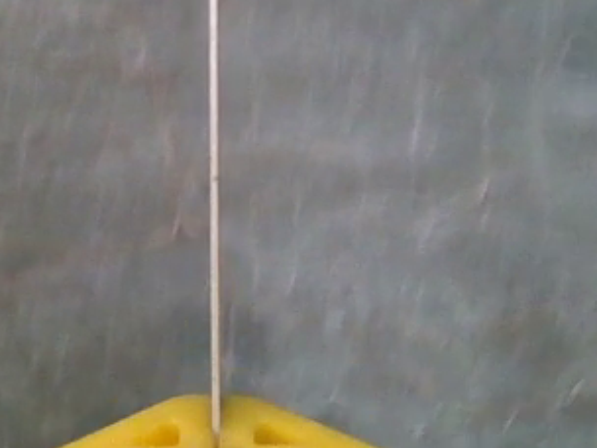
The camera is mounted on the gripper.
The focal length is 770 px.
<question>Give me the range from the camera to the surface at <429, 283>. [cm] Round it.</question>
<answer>23 cm</answer>
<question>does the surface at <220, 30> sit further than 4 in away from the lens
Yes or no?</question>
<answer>yes</answer>
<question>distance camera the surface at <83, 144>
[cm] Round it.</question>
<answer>30 cm</answer>
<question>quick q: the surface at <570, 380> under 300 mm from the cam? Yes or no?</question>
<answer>yes</answer>
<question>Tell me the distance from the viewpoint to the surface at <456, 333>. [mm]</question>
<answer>226 mm</answer>
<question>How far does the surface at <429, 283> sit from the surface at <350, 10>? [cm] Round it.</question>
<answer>9 cm</answer>
